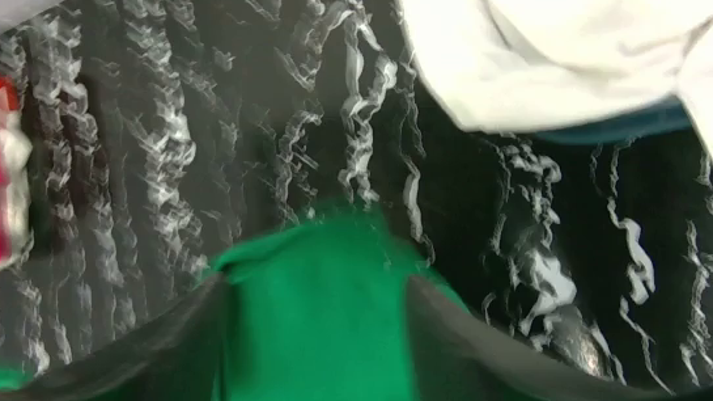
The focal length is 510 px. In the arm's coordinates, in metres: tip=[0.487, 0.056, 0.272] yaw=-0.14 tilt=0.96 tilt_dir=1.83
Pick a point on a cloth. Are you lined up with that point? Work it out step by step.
Cloth: pixel (546, 22)
Where the gripper would land if lowered straight down: (489, 241)
Gap right in the picture ≈ 0.047 m
Gap up in the picture ≈ 0.122 m
Picture right, in the arm's axes = (cos(yaw), sin(yaw)) = (cos(-0.14), sin(-0.14)) = (0.990, -0.140)
Picture up, in the arm's axes = (-sin(yaw), cos(yaw)) = (0.140, 0.990)
Move = gap right × picture right + gap up × picture up = 0.047 × (0.990, -0.140) + 0.122 × (0.140, 0.990) = (0.064, 0.114) m
Target = tip + move = (0.487, 0.056) + (0.064, 0.114) = (0.551, 0.170) m
Length of the move = √(0.064² + 0.114²) = 0.131 m
Lined up (within 0.02 m)? 0.131 ≥ 0.02, so no
